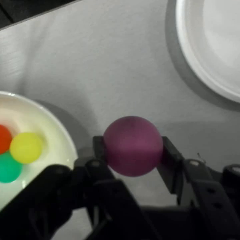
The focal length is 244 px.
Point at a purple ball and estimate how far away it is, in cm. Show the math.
Pixel: (133, 146)
Edge pixels: (130, 116), (137, 176)
Apparent size = sqrt((137 - 130)^2 + (176 - 116)^2) = 60 px
True size ≈ 3.9 cm
Distance = focal length * true size / apparent size = 244 * 3.9 / 60 = 15.9 cm
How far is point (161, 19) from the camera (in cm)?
29.8
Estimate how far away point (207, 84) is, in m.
0.29
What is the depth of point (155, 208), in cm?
9.7
